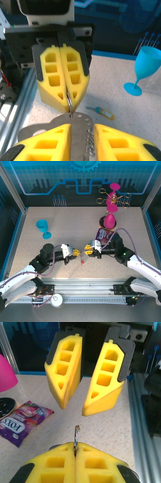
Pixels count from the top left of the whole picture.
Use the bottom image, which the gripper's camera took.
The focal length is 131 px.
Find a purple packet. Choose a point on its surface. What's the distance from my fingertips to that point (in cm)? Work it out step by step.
Where the fingertips would meet: pixel (75, 450), depth ≈ 9.3 cm
Purple packet: pixel (21, 422), depth ≈ 40.7 cm
Ahead = object depth - fingertip depth = 40.7 - 9.3 = 31.4 cm
Right of the fingertips ≈ -16.3 cm
Down from the fingertips ≈ 3.0 cm
Distance = √(ahead² + right² + down²) = √(31.4² + (-16.3)² + 3.0²) = 35.5 cm
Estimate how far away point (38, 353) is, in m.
0.762
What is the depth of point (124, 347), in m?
0.108
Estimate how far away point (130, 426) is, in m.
0.393
